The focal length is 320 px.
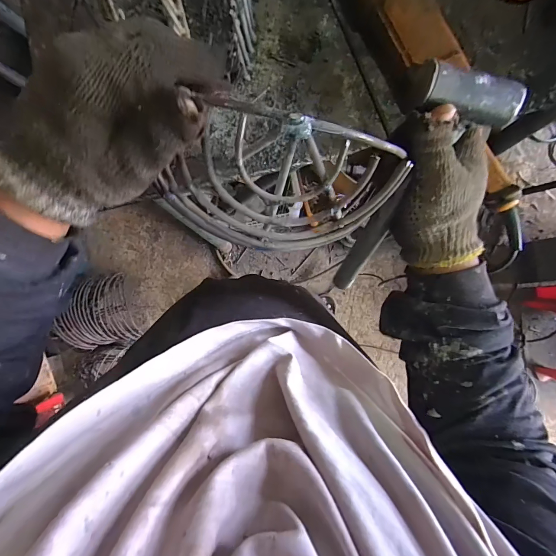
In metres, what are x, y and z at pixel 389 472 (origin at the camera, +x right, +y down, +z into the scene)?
(0.062, 0.107, 0.179)

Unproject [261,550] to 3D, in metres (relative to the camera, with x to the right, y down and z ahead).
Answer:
(-0.007, 0.113, 0.135)

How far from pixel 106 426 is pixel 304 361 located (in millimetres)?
146

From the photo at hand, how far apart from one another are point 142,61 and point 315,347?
23.0 centimetres

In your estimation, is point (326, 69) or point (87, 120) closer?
point (87, 120)

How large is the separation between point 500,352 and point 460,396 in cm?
5.1

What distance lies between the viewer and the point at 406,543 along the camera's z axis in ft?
0.475

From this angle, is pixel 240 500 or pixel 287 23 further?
pixel 287 23

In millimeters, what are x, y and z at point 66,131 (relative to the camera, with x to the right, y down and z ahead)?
(-117, -81, 179)

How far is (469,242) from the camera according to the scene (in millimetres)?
269

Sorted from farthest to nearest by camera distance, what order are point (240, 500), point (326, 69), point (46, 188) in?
point (326, 69)
point (46, 188)
point (240, 500)

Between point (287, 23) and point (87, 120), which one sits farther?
point (287, 23)

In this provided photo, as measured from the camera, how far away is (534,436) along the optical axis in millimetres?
264

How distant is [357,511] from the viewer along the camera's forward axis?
0.497ft

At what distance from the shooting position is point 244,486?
0.168m

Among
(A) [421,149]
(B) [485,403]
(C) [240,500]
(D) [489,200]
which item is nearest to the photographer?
(C) [240,500]

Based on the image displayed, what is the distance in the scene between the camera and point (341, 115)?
1.356ft

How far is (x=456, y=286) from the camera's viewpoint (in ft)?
0.913

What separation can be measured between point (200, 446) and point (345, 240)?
3.752 ft

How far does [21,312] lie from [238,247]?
1.066m

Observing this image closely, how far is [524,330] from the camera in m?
1.264

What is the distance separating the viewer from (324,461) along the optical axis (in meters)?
0.174

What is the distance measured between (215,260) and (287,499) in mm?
1181
